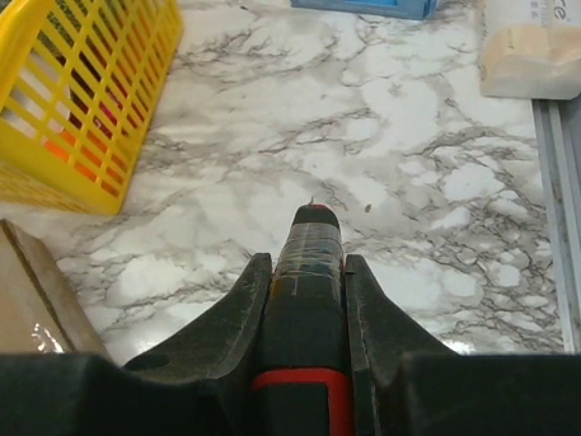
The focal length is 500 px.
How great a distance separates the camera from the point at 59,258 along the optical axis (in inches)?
20.77

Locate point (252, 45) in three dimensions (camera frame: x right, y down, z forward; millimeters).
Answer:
(-44, -203, 584)

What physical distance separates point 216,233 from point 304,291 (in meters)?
0.40

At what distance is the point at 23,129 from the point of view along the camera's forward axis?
1.230 ft

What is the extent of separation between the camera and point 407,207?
1.588ft

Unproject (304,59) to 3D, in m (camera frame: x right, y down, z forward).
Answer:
(0.016, -0.182, 0.565)

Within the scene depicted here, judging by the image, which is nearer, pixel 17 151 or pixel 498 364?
pixel 498 364

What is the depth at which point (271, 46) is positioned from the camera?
579mm

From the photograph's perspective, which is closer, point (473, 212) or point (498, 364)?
point (498, 364)

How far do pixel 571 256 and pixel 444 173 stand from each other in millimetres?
145

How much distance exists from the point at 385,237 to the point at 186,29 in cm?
35.3

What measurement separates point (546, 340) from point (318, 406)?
1.322 feet

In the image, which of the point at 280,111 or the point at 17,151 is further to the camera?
the point at 280,111

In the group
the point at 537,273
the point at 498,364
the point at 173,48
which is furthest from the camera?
the point at 173,48

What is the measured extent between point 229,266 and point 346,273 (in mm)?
376

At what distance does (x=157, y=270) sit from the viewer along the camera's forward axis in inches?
19.91

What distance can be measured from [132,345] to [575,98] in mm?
520

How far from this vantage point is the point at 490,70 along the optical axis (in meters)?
0.48

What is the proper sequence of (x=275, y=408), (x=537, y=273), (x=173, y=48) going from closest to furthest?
1. (x=275, y=408)
2. (x=537, y=273)
3. (x=173, y=48)

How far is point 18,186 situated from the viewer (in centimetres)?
44.5

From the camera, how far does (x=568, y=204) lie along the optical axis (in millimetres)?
476

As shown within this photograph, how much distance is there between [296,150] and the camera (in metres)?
0.53

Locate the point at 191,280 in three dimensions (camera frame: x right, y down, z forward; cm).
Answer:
(-9.5, 6.0, 49.6)
